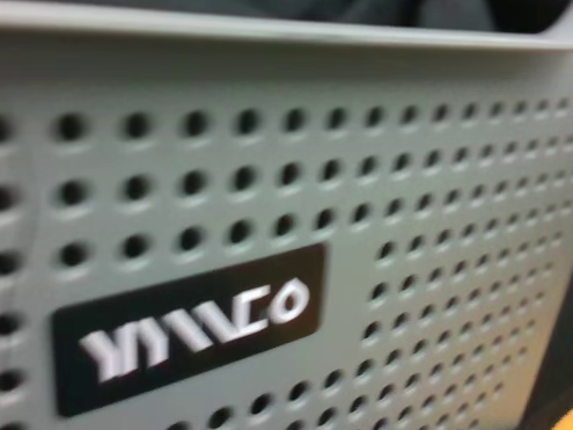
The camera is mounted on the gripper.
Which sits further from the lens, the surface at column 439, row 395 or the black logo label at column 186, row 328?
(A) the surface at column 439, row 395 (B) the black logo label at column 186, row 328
A
